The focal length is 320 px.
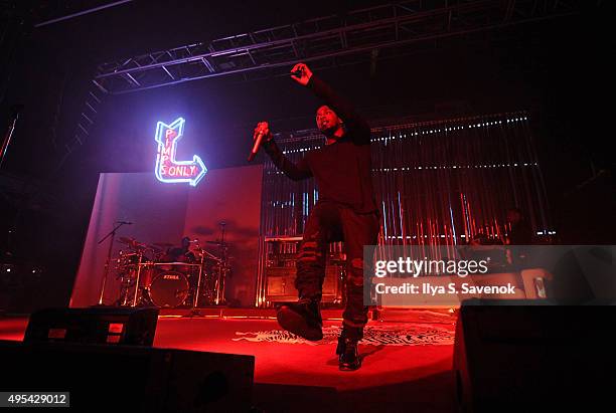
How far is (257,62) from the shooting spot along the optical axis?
6520mm

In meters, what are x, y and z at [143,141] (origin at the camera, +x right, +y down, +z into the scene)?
(-4.28, -1.70, 8.32)

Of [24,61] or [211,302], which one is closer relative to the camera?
[24,61]

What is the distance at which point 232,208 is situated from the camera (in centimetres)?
872

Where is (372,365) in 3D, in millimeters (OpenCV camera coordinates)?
(377, 924, 1856)

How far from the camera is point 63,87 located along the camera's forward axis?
19.2 feet

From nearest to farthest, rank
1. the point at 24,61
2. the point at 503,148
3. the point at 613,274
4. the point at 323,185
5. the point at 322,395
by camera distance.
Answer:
the point at 322,395 < the point at 323,185 < the point at 613,274 < the point at 24,61 < the point at 503,148

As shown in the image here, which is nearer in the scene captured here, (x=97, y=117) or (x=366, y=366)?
(x=366, y=366)

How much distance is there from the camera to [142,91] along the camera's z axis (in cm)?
734

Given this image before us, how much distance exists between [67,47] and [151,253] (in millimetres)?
4585

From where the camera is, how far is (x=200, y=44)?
239 inches

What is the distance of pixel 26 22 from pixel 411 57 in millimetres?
6608

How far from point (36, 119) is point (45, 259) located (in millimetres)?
2532

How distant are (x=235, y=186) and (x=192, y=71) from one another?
122 inches

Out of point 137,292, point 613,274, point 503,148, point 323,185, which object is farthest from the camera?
point 503,148

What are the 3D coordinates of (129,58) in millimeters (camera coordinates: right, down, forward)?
(-3522, -2917, 6301)

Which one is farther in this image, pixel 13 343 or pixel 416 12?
pixel 416 12

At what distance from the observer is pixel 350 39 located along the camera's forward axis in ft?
19.9

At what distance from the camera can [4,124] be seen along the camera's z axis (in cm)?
463

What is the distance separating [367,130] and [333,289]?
4.22 meters

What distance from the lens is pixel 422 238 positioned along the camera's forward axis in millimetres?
7301

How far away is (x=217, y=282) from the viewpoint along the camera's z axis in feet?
23.8

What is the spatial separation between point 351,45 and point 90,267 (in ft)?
23.7
